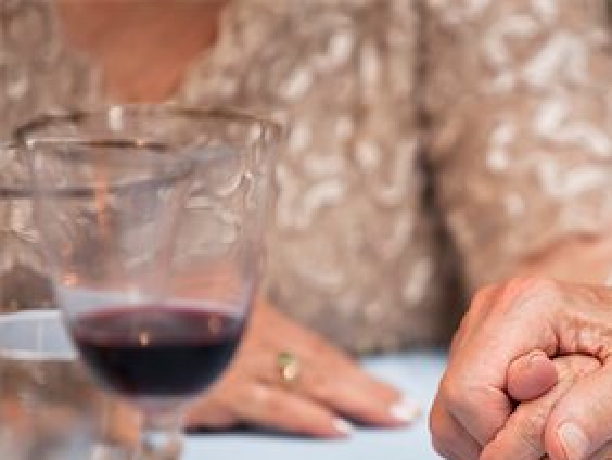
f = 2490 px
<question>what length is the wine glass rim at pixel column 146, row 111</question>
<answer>8.0 centimetres.</answer>
